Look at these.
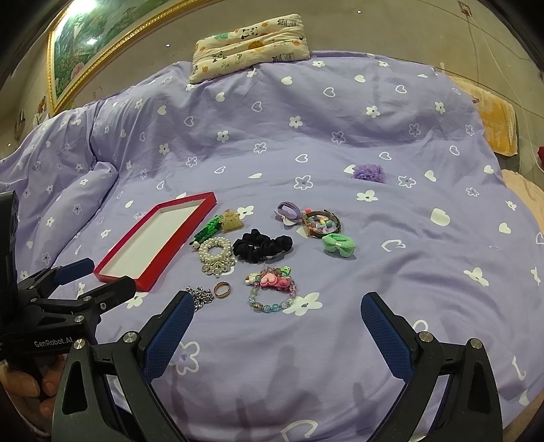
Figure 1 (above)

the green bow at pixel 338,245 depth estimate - 26.7cm.
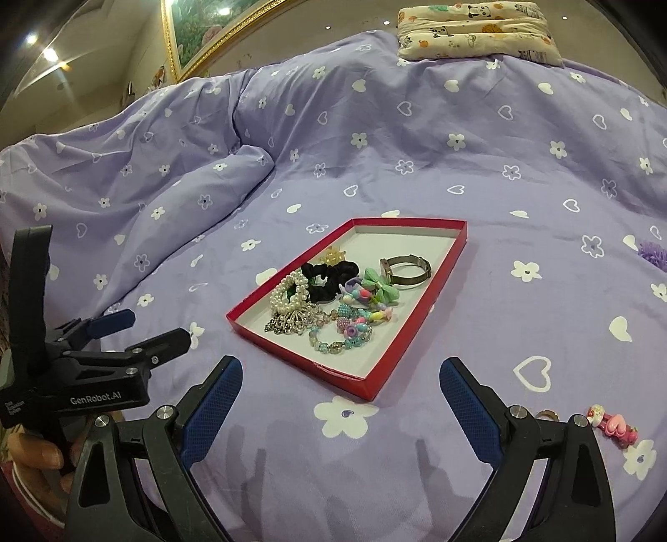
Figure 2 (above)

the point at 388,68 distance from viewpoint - 45.6cm.
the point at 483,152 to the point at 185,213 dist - 76.1cm.
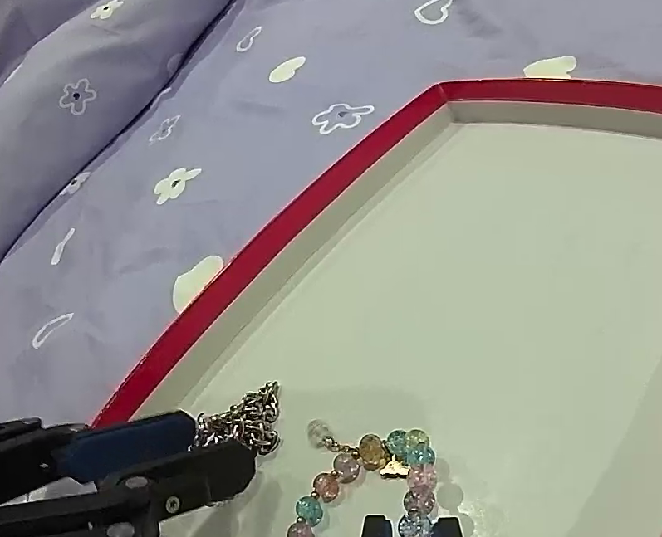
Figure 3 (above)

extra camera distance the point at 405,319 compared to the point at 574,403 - 6.3cm.
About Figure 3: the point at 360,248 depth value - 25.0cm.
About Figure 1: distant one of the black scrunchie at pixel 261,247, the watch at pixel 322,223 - The watch.
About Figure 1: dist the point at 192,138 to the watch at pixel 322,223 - 57.1cm.
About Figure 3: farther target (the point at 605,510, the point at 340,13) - The point at 340,13.
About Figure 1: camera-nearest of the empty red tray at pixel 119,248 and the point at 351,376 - The point at 351,376.
